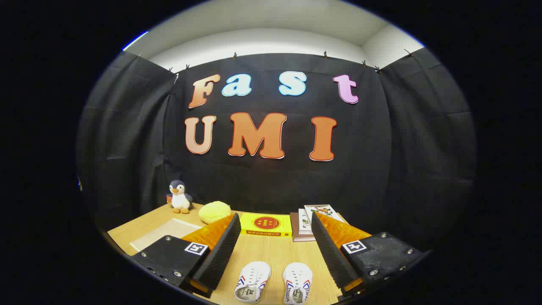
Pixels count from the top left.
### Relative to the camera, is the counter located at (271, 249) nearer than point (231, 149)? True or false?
True.

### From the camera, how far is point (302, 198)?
Approx. 85.1 cm.

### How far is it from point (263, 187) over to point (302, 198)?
Approx. 26.6 cm.

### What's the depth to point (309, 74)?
Approx. 81.6 cm.

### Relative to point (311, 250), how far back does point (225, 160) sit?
Approx. 48.1 cm.

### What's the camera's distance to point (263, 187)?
Approx. 87.2 cm.

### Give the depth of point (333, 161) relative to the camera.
Approx. 83.3 cm.

